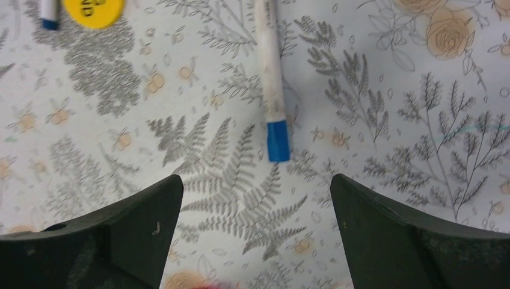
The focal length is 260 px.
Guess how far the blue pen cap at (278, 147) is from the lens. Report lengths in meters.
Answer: 0.192 m
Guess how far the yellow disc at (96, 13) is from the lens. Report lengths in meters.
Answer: 0.198 m
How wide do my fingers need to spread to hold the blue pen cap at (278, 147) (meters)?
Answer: 0.016 m
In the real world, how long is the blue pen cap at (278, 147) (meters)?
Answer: 0.029 m
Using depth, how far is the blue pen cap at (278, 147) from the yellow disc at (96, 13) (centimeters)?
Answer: 17.4 cm
